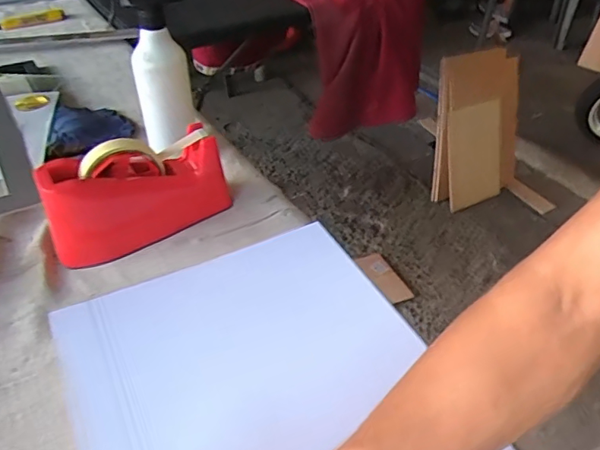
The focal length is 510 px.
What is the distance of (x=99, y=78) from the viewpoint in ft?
3.076

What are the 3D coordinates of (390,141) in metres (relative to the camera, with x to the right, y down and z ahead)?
(0.403, -0.373, 2.250)

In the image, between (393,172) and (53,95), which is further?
(393,172)

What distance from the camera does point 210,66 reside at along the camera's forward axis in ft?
5.858

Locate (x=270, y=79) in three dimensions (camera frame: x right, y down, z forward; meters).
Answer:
(-0.159, -0.789, 2.750)

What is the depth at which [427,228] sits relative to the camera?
178.6 cm

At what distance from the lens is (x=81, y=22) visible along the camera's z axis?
3.796ft

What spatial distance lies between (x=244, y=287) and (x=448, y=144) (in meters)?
1.403

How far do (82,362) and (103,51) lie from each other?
0.743 meters

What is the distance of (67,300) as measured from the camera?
0.530 meters

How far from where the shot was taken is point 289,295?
535mm

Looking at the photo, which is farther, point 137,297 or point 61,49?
point 61,49

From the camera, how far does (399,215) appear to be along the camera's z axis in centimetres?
184.2

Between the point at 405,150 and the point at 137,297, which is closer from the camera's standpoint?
the point at 137,297

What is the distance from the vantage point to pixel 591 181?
2.024m

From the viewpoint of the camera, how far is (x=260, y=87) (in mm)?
2723

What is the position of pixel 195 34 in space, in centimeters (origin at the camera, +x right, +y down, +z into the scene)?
(-22.5, -41.0, 109.1)

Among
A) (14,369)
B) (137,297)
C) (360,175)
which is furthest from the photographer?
(360,175)

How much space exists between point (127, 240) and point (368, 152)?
1726 millimetres

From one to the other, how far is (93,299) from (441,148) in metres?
1.476

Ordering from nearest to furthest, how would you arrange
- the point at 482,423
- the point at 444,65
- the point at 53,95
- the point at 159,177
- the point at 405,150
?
the point at 482,423, the point at 159,177, the point at 53,95, the point at 444,65, the point at 405,150

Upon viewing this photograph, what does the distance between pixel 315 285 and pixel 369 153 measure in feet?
5.638

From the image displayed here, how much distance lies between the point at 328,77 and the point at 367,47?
0.137 meters
